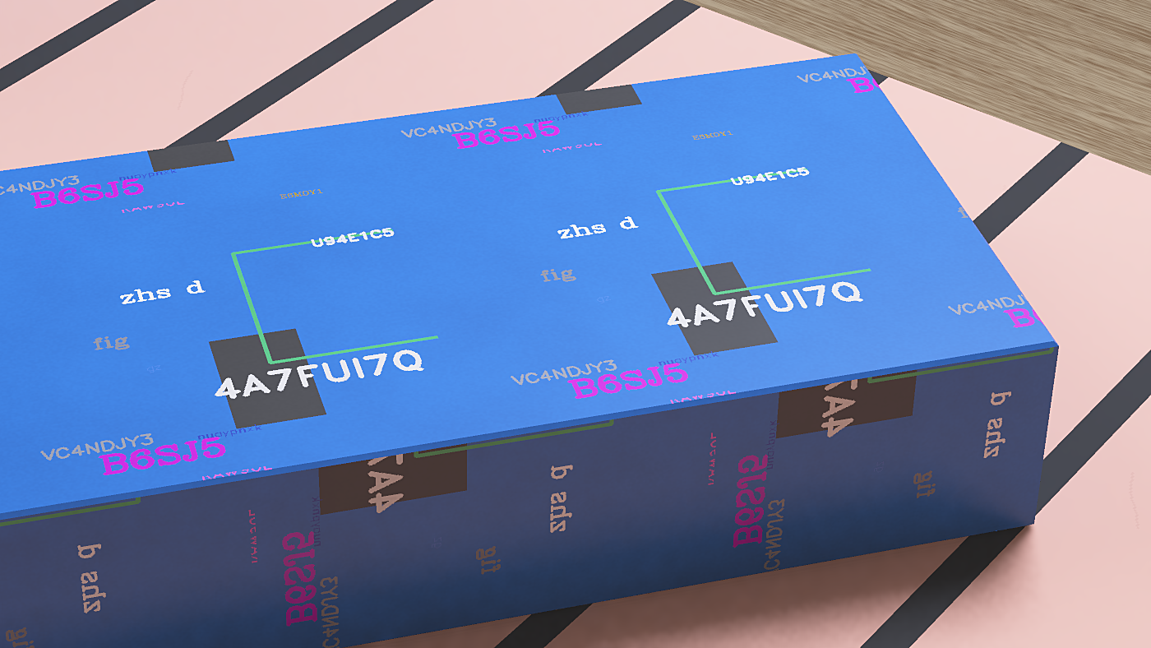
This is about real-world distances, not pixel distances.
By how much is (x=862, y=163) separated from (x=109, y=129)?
7.47 inches

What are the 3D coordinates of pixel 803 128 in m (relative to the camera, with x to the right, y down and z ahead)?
(0.047, -0.041, 0.634)

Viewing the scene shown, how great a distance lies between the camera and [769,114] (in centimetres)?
63.8

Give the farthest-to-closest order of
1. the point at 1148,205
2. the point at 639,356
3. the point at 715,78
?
the point at 1148,205 > the point at 715,78 > the point at 639,356

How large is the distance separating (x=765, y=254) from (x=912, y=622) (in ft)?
0.253

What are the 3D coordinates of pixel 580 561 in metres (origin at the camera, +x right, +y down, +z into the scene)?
(0.001, 0.045, 0.573)

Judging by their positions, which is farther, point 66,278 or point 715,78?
point 715,78

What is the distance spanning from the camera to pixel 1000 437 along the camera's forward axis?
0.585 meters

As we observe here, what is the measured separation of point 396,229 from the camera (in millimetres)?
601

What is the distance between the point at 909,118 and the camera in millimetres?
722

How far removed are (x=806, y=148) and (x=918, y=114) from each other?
0.103 meters

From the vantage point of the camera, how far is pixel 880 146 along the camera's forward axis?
629mm

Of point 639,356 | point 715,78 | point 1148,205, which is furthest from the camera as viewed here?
point 1148,205

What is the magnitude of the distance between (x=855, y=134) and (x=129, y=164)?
14.9 cm

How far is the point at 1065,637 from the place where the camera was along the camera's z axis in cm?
57.6

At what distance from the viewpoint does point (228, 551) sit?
54.7 centimetres

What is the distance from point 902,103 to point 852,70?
77 millimetres

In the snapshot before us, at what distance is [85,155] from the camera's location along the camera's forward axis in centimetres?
70.3

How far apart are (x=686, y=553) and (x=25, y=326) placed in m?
0.132

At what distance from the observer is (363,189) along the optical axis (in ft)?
2.009

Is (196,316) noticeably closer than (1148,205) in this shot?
Yes

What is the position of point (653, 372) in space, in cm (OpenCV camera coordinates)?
(1.4, 0.9, 56.5)

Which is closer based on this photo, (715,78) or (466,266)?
(466,266)
